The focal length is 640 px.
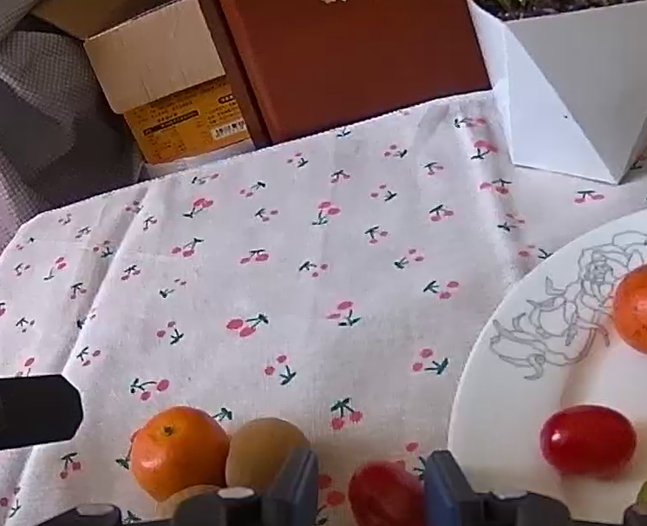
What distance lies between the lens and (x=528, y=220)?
261 mm

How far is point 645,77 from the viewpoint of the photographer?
23.6 centimetres

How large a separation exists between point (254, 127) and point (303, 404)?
21.5 cm

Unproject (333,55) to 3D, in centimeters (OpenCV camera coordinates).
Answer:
(0.4, -11.4, 34.3)

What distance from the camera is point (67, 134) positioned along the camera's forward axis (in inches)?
19.81

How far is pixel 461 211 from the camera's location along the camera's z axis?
281mm

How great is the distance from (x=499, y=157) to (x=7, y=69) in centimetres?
36.0

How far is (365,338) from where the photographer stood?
0.23 metres

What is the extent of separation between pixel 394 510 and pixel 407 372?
0.06m

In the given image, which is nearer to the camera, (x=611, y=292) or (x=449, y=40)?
(x=611, y=292)

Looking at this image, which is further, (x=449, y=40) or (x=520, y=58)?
(x=449, y=40)

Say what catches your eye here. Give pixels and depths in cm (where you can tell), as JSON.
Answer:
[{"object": "tabletop", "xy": [236, 286], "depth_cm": 28.1}, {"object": "white angular planter", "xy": [578, 77], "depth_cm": 23.7}, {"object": "brown kiwi", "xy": [266, 452]}, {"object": "red cherry tomato", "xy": [388, 504], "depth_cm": 16.0}]

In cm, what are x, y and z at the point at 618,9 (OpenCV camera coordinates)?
(11.2, -10.0, 21.9)

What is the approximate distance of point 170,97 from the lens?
0.51m

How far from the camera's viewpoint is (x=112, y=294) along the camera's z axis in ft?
0.99

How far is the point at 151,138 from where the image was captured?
1.760 feet

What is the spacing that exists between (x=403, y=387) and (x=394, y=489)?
2.06 inches

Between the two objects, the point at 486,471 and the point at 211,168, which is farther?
the point at 211,168
